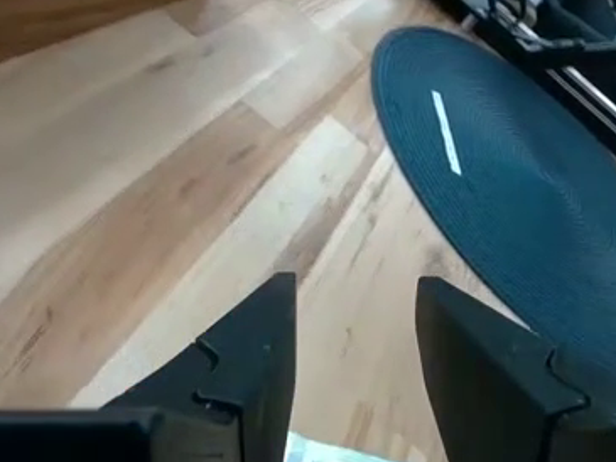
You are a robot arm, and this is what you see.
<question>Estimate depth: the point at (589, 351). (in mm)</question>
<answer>Approx. 369 millimeters.</answer>
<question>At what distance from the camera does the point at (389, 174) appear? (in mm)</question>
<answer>Approx. 365 millimeters.</answer>
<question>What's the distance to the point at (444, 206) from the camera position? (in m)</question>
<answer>Approx. 0.375 meters.</answer>
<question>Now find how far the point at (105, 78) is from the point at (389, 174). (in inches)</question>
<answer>Approx. 7.3 inches.</answer>
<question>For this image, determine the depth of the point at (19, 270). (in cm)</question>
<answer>Approx. 19.7 centimeters.</answer>
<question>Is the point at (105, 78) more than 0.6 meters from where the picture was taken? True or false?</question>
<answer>False.</answer>
